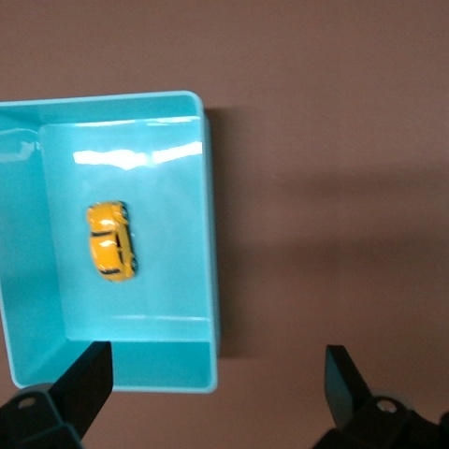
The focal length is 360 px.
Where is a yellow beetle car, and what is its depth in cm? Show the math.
Pixel: (111, 252)
Edge pixels: (103, 202), (117, 281)
Apparent span = √((117 - 103)² + (281 - 202)²) = 80 px
Actual span ≈ 10.3 cm
Depth = focal length × actual span / apparent span = 360 × 10.3 / 80 = 46.4 cm
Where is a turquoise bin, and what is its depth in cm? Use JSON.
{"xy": [53, 158], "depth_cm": 47.3}
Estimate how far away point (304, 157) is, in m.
0.448
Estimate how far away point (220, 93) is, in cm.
44.2
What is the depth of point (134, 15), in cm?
43.3
